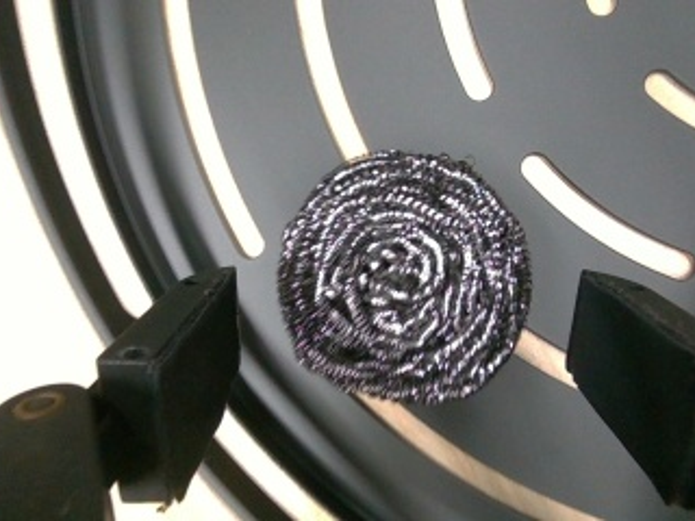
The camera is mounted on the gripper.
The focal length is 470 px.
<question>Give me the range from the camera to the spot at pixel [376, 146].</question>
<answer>140 millimetres.</answer>
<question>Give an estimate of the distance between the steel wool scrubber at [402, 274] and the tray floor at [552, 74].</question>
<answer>79 millimetres.</answer>
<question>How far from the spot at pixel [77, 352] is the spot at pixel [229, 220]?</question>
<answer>67 millimetres.</answer>
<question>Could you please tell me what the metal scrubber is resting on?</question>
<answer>A dark slotted surface</answer>
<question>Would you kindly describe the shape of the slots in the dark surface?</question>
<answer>They are long, curved slots with rounded ends.</answer>
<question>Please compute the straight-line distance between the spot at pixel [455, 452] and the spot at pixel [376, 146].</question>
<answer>95 millimetres.</answer>
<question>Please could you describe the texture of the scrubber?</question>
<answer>It is made of shiny, coiled metal strands that look rough and springy.</answer>
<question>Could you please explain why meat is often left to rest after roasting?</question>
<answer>Resting helps the meat hold on to its juices when it is cut.</answer>
